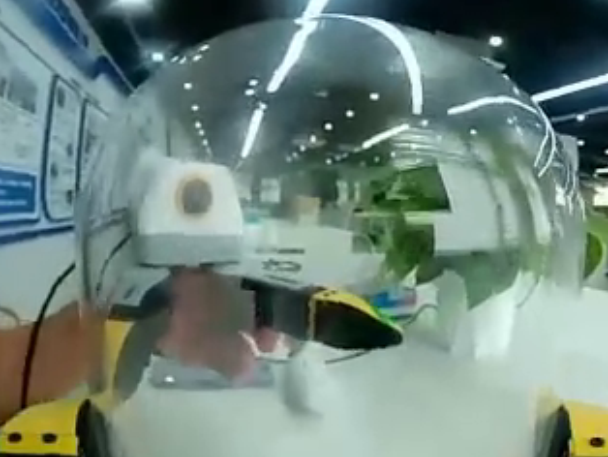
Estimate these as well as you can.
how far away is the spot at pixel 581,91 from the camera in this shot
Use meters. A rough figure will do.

3.83 m

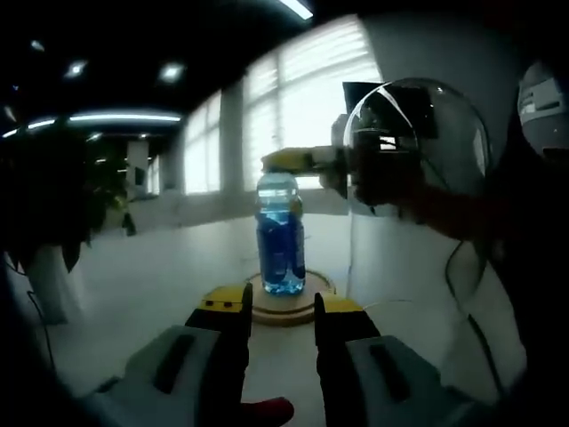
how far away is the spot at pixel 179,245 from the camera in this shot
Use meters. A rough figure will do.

0.58 m

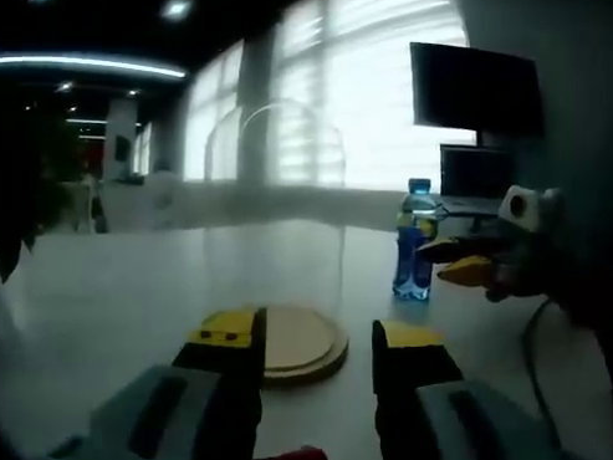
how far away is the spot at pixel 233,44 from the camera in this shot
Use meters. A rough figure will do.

2.83 m

